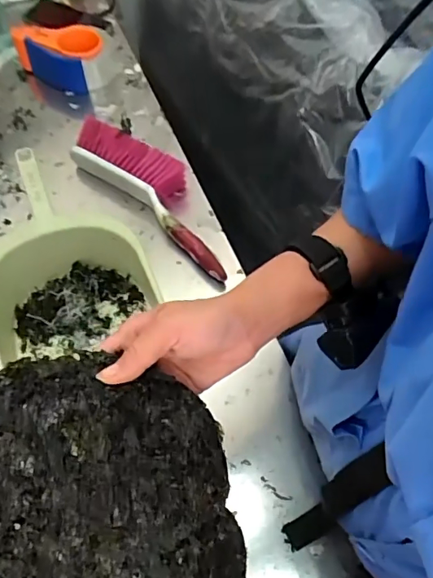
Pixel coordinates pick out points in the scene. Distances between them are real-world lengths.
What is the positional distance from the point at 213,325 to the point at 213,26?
2.341ft

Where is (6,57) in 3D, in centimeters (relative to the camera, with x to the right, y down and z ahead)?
(-38.6, -40.5, 98.6)

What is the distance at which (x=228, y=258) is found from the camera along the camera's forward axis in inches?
28.98

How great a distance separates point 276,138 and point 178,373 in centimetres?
56.5

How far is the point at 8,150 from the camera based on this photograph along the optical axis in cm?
85.7

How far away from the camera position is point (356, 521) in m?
0.38

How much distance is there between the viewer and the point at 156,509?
11.51 inches

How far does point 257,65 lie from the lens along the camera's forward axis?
836mm

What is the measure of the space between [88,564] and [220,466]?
104mm

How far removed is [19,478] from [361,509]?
10.59 inches

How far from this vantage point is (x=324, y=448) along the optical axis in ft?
1.51

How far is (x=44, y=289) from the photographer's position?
0.68m

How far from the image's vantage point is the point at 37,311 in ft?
2.17

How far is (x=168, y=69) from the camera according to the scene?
104.1 cm

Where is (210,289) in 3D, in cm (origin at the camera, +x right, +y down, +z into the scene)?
(-0.9, 1.1, 71.7)

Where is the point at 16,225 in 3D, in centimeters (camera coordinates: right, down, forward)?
(-30.5, -8.4, 77.0)
